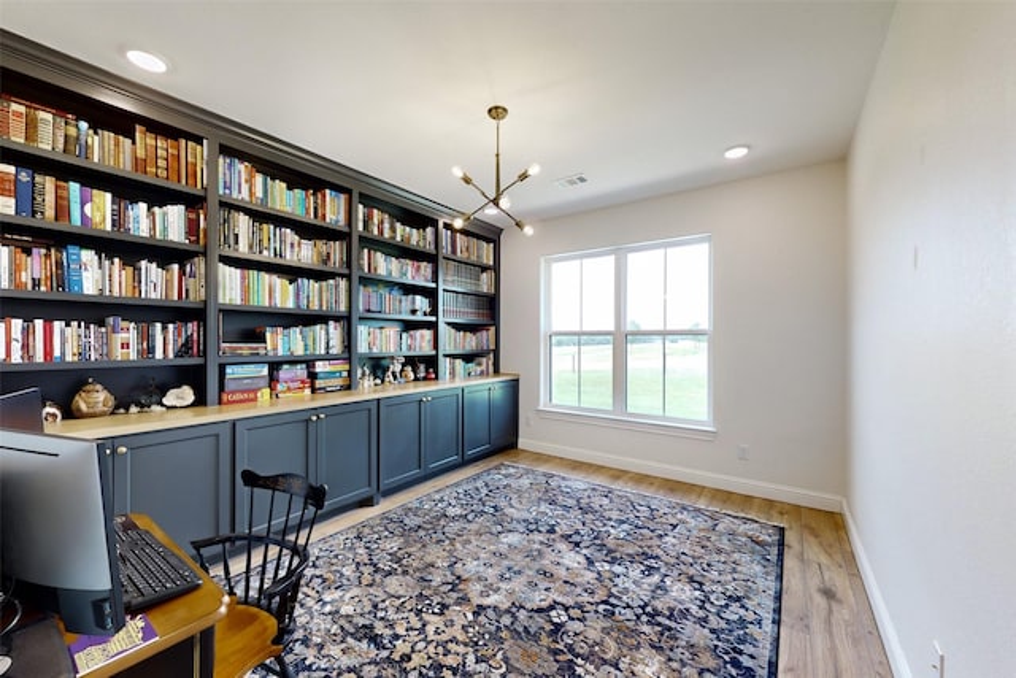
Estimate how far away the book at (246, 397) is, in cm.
275.0
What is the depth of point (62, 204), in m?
2.09
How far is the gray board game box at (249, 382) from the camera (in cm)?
277.0
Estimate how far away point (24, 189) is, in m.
1.97
